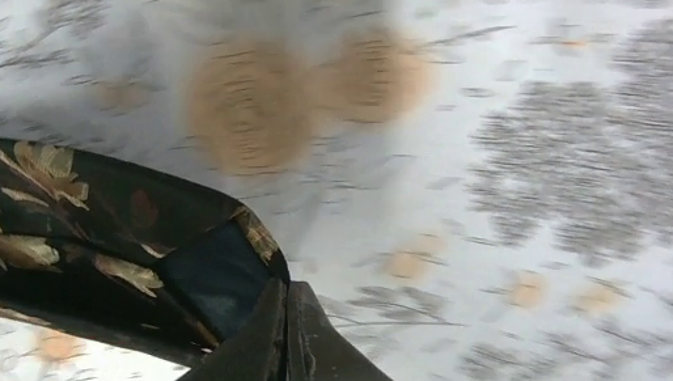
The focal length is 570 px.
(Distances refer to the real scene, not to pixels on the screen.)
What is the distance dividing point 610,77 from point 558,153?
2.9 cm

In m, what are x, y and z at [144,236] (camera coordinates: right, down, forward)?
(-0.059, 0.014, 0.171)

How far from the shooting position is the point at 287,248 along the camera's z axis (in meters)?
0.20

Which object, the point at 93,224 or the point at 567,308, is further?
the point at 567,308

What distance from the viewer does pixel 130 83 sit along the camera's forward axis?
0.18m

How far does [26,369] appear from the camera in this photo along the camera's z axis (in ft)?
0.69

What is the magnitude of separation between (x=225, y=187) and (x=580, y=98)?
0.401 feet

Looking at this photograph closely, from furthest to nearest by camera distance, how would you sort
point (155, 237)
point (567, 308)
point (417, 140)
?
point (567, 308)
point (417, 140)
point (155, 237)

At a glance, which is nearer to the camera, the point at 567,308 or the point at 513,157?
the point at 513,157

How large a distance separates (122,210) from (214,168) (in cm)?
3.5

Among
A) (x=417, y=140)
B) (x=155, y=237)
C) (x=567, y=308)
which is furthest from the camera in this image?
(x=567, y=308)

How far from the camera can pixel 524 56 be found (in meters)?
0.19

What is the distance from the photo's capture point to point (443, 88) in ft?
0.62

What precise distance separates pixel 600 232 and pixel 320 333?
14.6 centimetres

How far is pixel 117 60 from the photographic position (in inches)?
7.02

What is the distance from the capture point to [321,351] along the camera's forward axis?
9.4 cm

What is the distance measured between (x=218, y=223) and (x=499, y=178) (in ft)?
0.32

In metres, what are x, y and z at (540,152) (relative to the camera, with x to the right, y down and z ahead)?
(0.069, -0.013, 0.199)

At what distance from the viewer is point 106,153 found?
187 millimetres

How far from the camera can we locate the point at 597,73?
0.632 feet

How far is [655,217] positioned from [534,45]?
79 millimetres

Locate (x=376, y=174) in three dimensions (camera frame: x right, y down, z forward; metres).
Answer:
(0.013, -0.005, 0.198)

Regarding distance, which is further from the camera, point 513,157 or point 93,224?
point 513,157
